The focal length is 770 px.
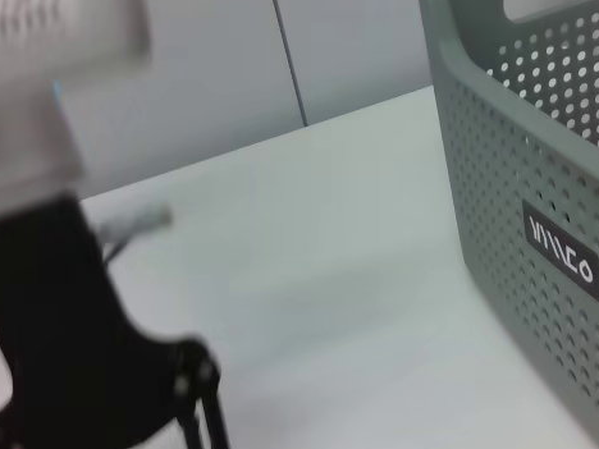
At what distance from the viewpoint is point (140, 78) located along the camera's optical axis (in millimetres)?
659

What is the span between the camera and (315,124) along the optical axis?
685 mm

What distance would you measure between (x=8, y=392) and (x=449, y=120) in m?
0.304

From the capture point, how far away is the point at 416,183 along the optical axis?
559 millimetres

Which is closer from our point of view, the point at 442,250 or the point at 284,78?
the point at 442,250

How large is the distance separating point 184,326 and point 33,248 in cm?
23.7

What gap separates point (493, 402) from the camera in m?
0.372

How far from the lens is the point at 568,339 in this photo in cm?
31.8

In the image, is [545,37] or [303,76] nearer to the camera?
[545,37]

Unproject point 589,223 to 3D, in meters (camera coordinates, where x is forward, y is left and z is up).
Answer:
(0.267, -0.100, 0.000)

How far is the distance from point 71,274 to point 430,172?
1.180ft

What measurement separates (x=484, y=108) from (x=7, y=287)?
19.9 centimetres

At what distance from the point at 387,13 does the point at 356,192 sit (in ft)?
0.665

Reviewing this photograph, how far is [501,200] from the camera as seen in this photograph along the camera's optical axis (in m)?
0.340

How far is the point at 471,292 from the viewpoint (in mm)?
442

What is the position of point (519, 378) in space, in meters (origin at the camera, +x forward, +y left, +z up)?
(0.382, -0.108, -0.076)

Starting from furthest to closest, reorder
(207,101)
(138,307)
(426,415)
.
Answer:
(207,101) → (138,307) → (426,415)

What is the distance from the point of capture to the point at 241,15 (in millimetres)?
655

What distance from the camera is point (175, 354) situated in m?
0.281

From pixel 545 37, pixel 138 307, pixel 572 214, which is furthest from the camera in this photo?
pixel 138 307

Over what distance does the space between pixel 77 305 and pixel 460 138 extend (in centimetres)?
20.3

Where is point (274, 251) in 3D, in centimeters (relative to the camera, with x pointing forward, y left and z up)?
(52.8, 1.7, -1.8)

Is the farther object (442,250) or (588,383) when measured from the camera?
(442,250)
